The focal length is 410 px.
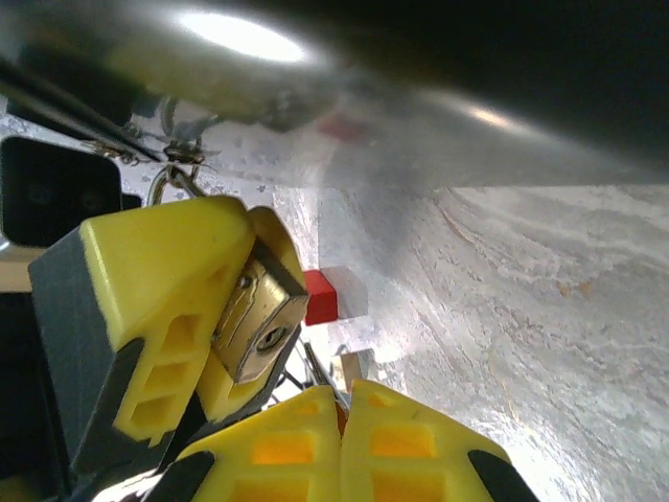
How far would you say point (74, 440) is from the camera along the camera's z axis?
0.301 ft

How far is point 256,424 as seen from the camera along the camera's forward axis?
0.072m

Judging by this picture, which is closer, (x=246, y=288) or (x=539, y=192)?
(x=246, y=288)

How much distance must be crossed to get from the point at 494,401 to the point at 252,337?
0.108 metres

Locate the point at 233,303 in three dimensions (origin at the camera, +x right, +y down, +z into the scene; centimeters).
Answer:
(-2.5, 1.3, 10.0)

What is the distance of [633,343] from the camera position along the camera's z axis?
9.9cm

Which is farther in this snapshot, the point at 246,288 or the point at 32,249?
the point at 32,249

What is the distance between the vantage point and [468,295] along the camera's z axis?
165 millimetres

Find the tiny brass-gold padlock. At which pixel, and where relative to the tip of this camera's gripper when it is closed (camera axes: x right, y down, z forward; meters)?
[259,314], offset (-0.019, -0.021, 0.002)

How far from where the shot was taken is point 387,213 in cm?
23.2

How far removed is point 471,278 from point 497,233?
2.5 cm

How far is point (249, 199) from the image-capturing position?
26.38 inches

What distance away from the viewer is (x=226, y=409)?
0.400 feet

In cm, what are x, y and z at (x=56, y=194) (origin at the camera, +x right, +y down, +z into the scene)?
(-10.4, -2.1, 15.1)

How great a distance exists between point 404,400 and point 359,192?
202 millimetres

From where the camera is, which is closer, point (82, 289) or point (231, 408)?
point (82, 289)

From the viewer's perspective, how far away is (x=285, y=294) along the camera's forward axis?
0.093 m
